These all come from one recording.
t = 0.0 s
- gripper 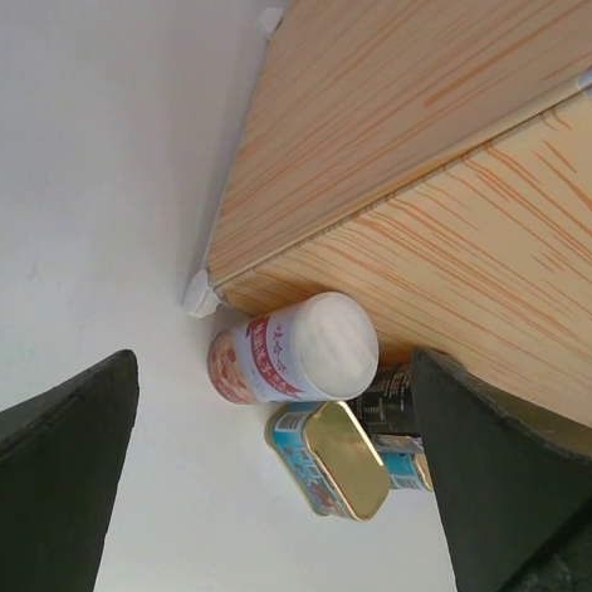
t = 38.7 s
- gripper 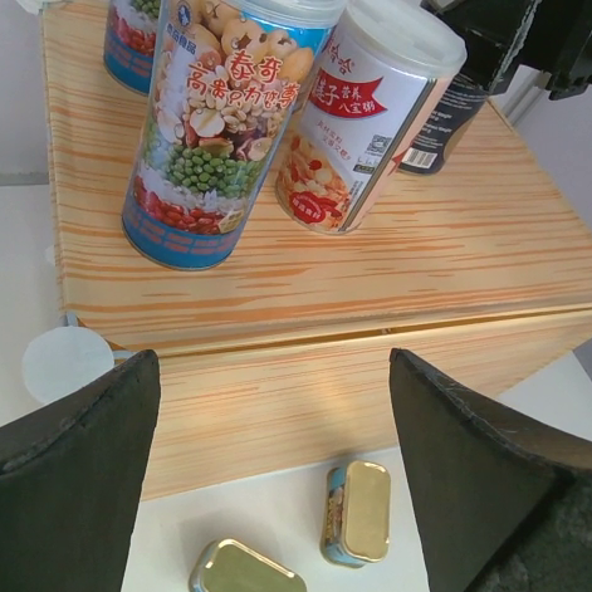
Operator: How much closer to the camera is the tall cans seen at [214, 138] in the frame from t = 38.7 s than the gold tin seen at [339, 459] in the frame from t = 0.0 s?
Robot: 6.8 in
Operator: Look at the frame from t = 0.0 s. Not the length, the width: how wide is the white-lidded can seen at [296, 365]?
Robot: ~2.4 in
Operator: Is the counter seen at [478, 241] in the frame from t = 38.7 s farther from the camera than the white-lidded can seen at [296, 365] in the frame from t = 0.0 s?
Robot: Yes
